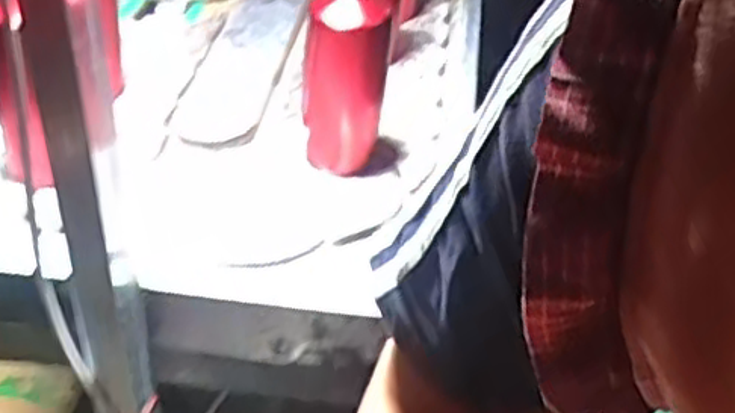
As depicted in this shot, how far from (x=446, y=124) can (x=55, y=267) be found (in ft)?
1.454

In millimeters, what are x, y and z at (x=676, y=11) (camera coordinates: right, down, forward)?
(72, -46, 225)

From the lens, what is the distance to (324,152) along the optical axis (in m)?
0.969

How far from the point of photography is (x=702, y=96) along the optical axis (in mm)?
224

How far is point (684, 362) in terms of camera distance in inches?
10.32

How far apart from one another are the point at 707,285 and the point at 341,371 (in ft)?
2.006

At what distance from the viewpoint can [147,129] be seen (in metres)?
1.022

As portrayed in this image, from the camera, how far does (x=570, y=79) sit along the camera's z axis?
23.8 cm

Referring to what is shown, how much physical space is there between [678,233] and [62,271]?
0.783 metres

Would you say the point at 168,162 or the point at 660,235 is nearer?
the point at 660,235

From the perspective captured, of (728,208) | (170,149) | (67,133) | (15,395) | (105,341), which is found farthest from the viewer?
(15,395)

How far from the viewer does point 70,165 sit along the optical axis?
118.5 centimetres

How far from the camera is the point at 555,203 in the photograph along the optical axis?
255 mm

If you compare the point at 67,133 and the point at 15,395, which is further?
the point at 15,395

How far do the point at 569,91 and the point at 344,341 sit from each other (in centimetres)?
59.6

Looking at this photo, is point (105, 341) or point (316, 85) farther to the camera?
point (316, 85)

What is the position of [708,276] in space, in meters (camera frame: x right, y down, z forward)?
(0.086, 0.018, 0.242)

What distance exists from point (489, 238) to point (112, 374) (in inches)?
23.12

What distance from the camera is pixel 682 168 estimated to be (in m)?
0.232

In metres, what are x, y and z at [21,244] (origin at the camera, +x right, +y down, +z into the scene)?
(-0.376, 0.041, 1.036)

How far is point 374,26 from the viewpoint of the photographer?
2.908ft

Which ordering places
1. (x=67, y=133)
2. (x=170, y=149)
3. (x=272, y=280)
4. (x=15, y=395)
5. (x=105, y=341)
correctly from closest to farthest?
(x=105, y=341) → (x=272, y=280) → (x=170, y=149) → (x=67, y=133) → (x=15, y=395)

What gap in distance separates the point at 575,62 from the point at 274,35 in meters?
1.006
